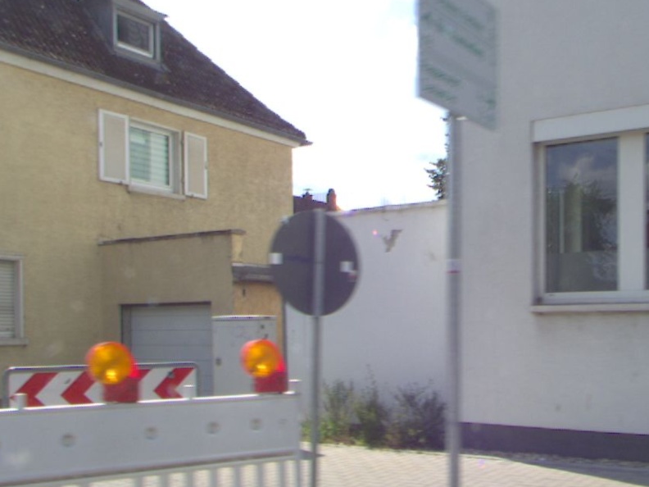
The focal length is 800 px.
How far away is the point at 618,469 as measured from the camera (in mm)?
7016

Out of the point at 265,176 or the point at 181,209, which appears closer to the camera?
the point at 181,209

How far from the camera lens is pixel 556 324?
7860 millimetres

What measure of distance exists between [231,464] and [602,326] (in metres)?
4.55

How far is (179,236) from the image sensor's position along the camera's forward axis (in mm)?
14943

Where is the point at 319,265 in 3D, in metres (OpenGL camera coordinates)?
(-0.02, -0.13, -4.72)

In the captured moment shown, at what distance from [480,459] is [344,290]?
3.78 metres

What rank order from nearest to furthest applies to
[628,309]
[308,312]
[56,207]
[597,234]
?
1. [308,312]
2. [628,309]
3. [597,234]
4. [56,207]

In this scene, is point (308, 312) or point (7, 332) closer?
point (308, 312)

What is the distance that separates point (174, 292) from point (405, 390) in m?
6.52

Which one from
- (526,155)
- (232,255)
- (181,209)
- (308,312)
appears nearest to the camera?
(308,312)

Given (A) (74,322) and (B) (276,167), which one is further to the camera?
(B) (276,167)

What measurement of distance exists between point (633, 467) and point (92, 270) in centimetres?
1163

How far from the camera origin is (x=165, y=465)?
13.8ft

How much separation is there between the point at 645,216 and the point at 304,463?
15.3 feet

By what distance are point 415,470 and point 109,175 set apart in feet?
35.6

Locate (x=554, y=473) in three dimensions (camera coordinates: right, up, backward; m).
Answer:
(2.08, -1.99, -6.94)

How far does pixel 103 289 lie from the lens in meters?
16.1

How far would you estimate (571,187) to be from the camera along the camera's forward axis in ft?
35.5

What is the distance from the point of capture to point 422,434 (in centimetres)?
863

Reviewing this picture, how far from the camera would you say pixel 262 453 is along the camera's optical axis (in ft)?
14.7

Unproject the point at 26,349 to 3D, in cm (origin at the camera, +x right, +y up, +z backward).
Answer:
(-522, -185, -1487)

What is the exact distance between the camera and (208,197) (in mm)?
18542
